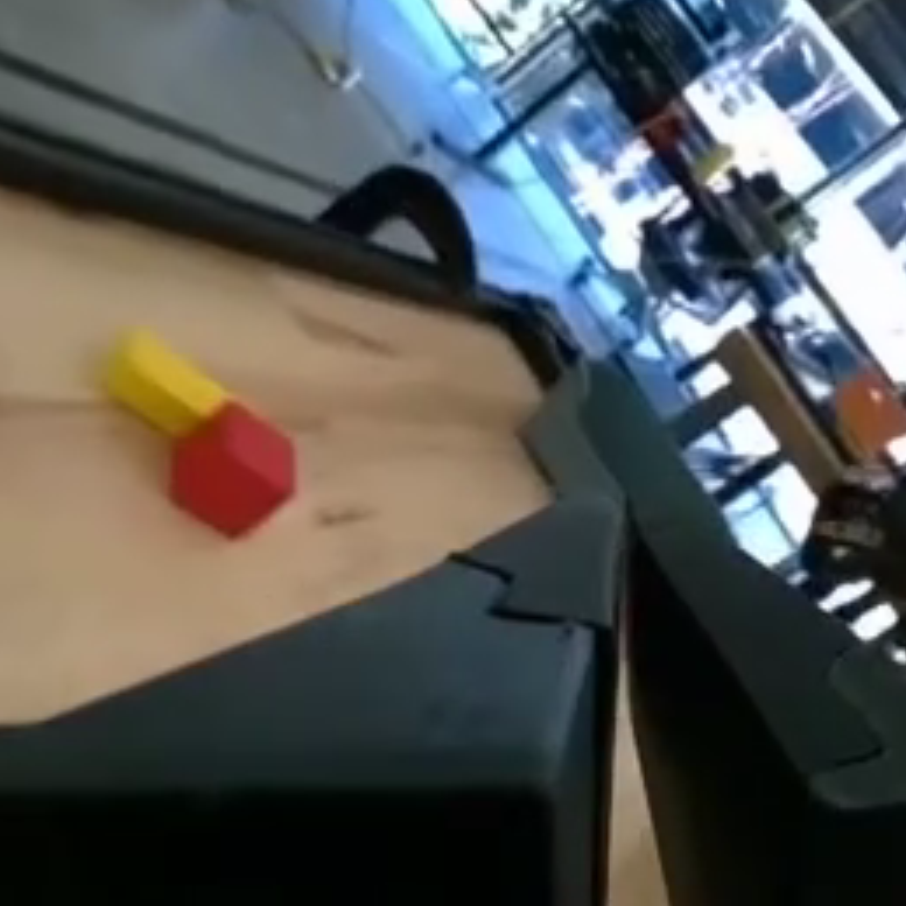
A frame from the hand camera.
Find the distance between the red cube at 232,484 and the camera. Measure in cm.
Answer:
38.0 centimetres from the camera.
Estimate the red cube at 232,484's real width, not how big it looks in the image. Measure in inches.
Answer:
Around 1.6 inches, I'd say.
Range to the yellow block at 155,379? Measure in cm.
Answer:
Around 38.8 centimetres.
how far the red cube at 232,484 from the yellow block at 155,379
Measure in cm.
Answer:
Approximately 4.6 centimetres.
